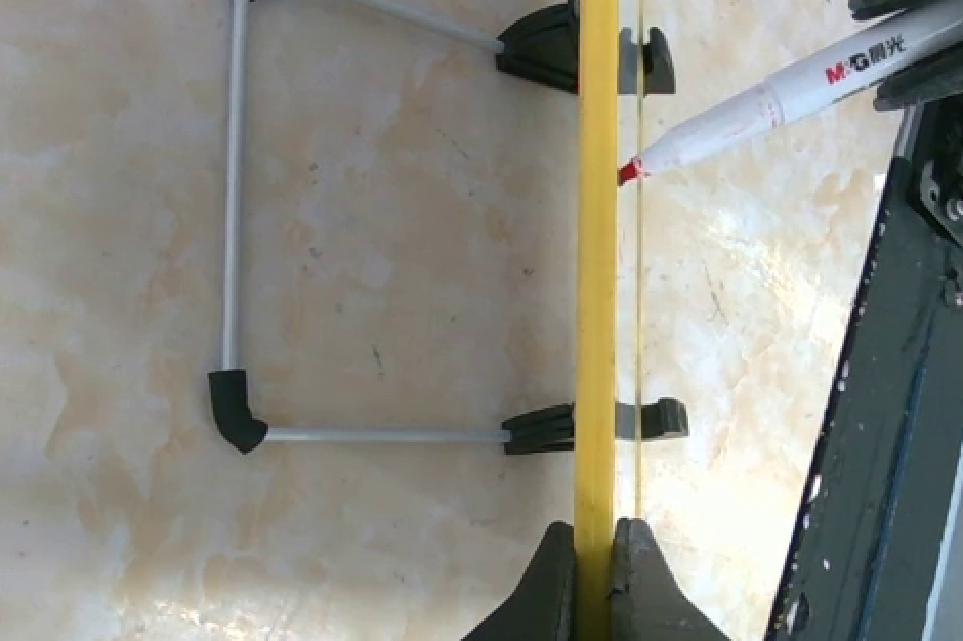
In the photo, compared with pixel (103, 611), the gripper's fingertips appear higher.
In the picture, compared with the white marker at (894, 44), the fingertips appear lower.
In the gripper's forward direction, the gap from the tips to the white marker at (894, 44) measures 7.7 cm.
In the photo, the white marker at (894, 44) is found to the right of the gripper.
